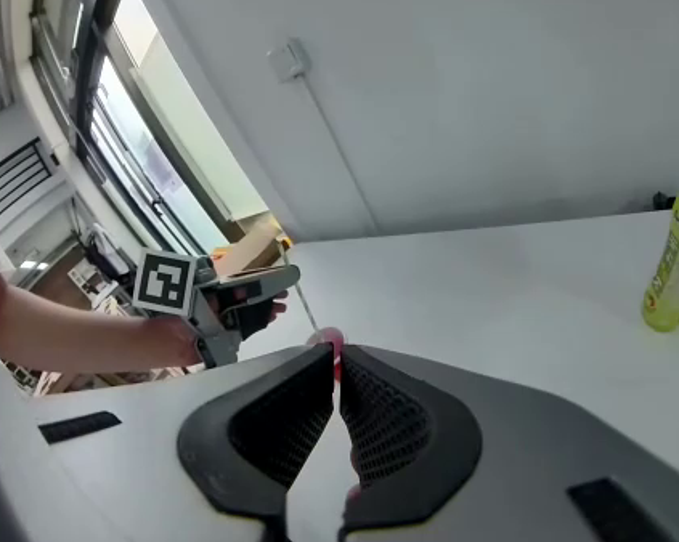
Find the depth of the spot at pixel 132,129.

Maybe 1366 millimetres.

Need to know if the spot at pixel 400,230 is further from the camera than the cup located at 331,334. (yes/no)

yes

Is the spot at pixel 448,355 nearer to the point the photo was taken from than the spot at pixel 243,177? (yes/no)

yes

Range to the spot at pixel 532,323?

The camera is 292 millimetres from the spot at pixel 532,323.

